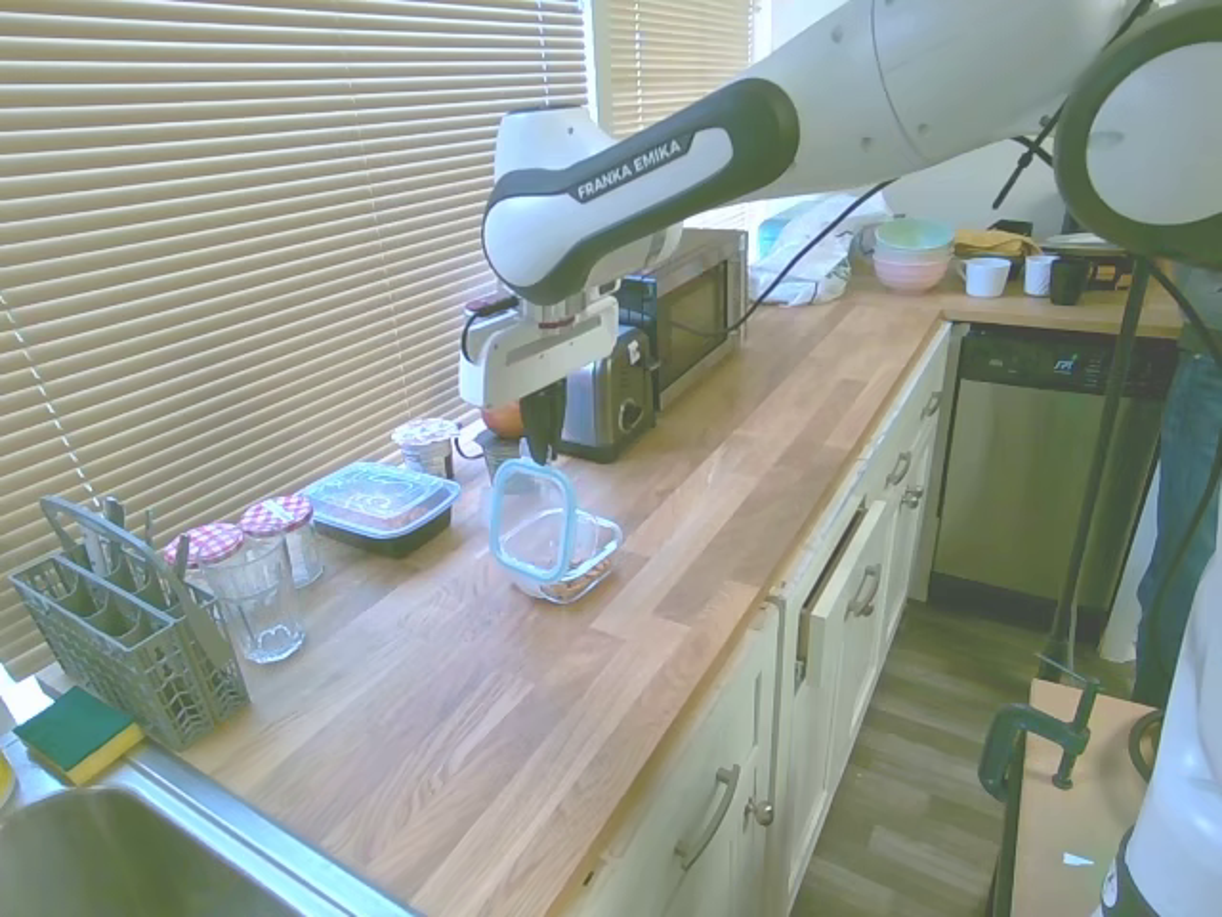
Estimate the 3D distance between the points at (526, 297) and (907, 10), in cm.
30.0
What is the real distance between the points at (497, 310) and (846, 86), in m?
0.353
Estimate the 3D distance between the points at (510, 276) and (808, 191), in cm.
21.6
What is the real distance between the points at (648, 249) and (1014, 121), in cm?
27.2
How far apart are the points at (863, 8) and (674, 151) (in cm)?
12.6
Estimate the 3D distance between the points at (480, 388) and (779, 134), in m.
0.349
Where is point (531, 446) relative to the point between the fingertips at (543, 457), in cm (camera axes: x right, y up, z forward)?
-1.1, 1.2, -1.3
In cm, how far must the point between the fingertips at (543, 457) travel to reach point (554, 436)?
3.1
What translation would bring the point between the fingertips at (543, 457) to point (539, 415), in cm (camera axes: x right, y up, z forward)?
0.1, 4.3, -5.1
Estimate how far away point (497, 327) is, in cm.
67.8
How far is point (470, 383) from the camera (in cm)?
68.4
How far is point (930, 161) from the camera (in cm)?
44.7
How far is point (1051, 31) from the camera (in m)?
0.362
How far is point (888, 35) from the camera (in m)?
0.400
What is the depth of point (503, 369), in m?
0.690
